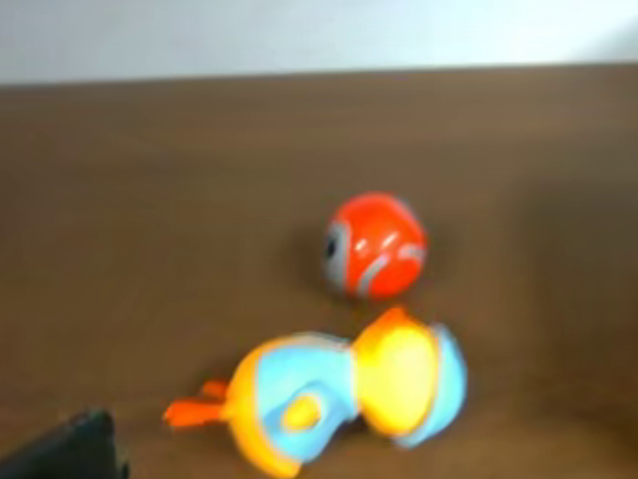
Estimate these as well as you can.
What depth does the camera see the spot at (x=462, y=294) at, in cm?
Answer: roughly 34.2 cm
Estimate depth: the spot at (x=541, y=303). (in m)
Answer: roughly 0.328 m
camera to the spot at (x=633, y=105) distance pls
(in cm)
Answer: roughly 50.7 cm
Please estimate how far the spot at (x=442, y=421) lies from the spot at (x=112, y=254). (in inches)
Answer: roughly 9.7 in
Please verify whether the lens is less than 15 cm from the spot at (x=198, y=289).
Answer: nope
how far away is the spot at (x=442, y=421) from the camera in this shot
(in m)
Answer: roughly 0.253 m
